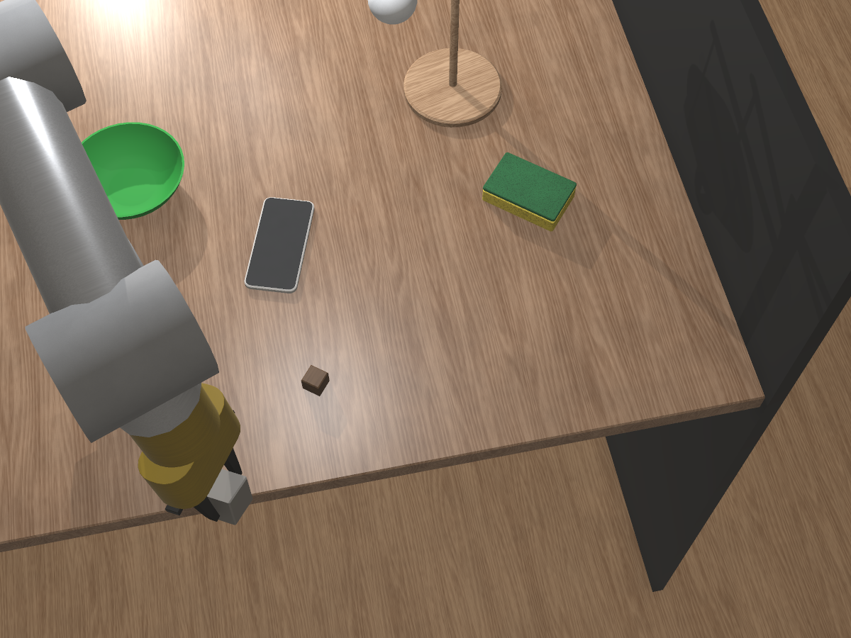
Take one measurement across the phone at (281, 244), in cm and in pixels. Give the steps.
True span ~ 7.1 cm
Edges: (254, 239), (305, 250)
Apparent span = sqrt((305 - 254)**2 + (250 - 239)**2) = 52 px
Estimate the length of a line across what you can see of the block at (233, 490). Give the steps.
True span ~ 4.4 cm
Edges: (219, 516), (242, 474)
Apparent span = sqrt((242 - 219)**2 + (516 - 474)**2) = 48 px
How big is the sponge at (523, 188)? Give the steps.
True span ~ 11.3 cm
Edges: (491, 174), (566, 208)
Apparent span = sqrt((566 - 491)**2 + (208 - 174)**2) = 82 px
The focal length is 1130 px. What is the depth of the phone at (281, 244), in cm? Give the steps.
Depth = focal length * true span / apparent span = 1130 * 7.1 / 52 = 154.3 cm
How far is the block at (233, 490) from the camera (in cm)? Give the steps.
Depth = focal length * true span / apparent span = 1130 * 4.4 / 48 = 103.6 cm
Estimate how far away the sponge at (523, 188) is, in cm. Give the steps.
Depth = focal length * true span / apparent span = 1130 * 11.3 / 82 = 155.7 cm
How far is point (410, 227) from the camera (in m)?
1.53
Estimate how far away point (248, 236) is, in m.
1.53
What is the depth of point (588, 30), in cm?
170.7
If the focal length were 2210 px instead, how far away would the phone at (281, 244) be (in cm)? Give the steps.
Depth = focal length * true span / apparent span = 2210 * 7.1 / 52 = 301.8 cm
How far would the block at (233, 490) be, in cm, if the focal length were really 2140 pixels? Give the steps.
Depth = focal length * true span / apparent span = 2140 * 4.4 / 48 = 196.2 cm
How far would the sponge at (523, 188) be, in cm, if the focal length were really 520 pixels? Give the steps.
Depth = focal length * true span / apparent span = 520 * 11.3 / 82 = 71.7 cm
